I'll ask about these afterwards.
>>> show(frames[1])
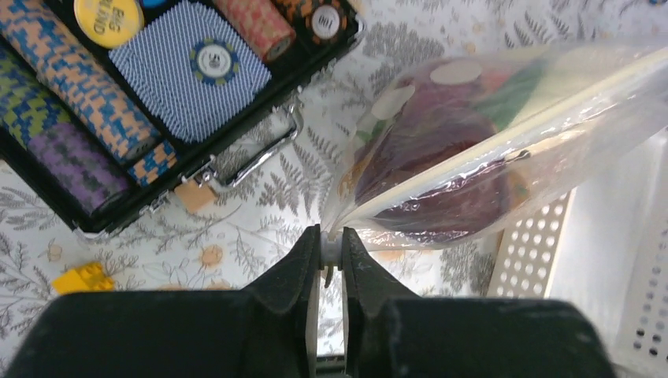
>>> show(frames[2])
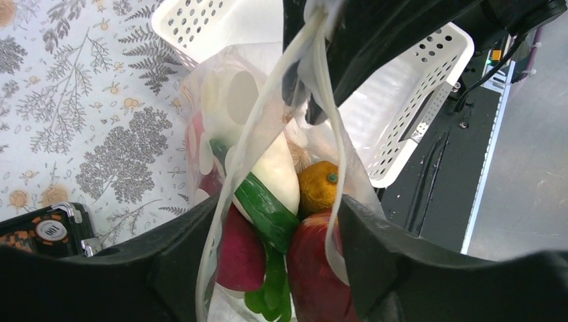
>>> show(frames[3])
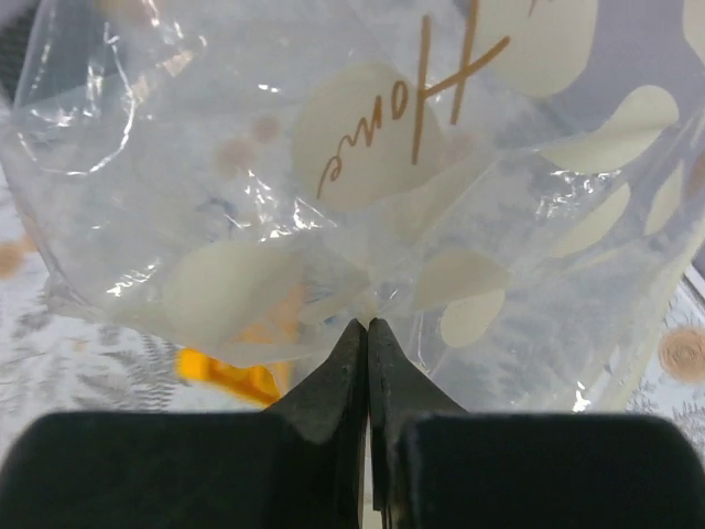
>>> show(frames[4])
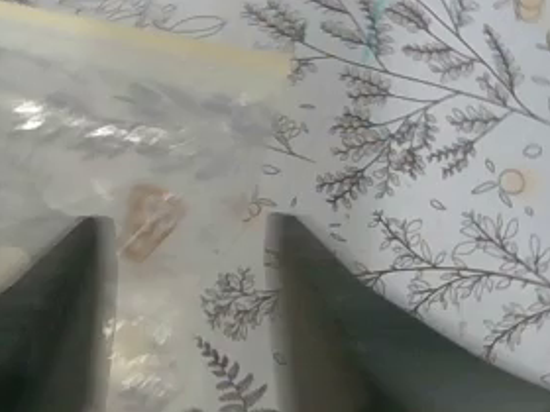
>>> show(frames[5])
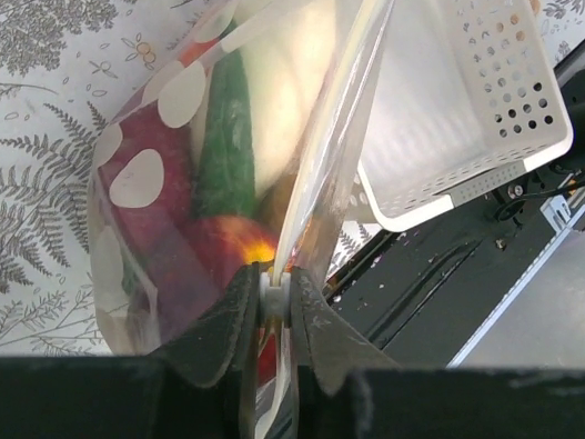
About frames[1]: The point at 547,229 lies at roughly 324 mm from the camera.
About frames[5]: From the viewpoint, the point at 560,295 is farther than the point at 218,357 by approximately 414 mm.
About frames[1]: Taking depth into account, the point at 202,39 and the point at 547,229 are 361 mm apart.
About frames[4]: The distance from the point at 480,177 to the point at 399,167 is 29 mm.
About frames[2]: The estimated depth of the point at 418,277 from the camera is 63 mm.
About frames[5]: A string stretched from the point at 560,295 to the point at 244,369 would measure 509 mm.
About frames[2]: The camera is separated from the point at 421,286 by 61 mm.
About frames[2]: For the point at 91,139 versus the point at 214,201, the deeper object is the point at 91,139.
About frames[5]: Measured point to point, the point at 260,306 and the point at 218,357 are 39 mm apart.
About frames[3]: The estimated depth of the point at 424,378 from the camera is 93 mm.
